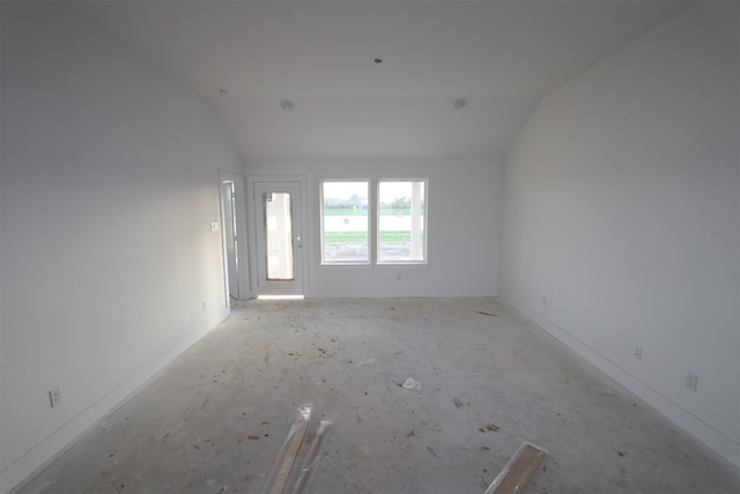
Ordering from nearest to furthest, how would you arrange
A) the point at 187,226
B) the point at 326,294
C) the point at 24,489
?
the point at 24,489, the point at 187,226, the point at 326,294

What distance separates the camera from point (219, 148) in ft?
14.9

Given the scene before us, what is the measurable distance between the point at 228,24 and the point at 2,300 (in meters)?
2.25

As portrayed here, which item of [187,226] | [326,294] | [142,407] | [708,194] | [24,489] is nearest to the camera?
[24,489]

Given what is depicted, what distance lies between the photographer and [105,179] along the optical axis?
8.44 feet

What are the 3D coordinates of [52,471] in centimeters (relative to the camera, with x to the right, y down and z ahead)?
(-187, 132, 199)

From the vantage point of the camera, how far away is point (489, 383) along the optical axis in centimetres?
301

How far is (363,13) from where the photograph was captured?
240cm

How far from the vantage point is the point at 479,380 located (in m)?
3.07

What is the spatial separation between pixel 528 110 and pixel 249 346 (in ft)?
14.9

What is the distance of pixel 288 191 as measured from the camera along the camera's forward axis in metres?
5.49

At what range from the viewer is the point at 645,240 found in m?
2.72

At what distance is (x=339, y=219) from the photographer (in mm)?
5672

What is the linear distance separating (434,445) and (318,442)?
0.76m

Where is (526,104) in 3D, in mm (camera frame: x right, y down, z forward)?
(2008, -1823, 4332)

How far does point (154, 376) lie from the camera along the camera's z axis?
3107mm

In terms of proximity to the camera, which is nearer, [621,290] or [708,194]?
[708,194]

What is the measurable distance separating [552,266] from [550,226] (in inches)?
19.3

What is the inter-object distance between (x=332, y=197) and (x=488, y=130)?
2.59 metres

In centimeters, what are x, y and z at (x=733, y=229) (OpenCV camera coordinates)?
(222, -11, 206)

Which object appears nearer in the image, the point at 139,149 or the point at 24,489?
the point at 24,489

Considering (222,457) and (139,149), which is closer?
(222,457)

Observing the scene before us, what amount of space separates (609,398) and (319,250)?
13.8 ft
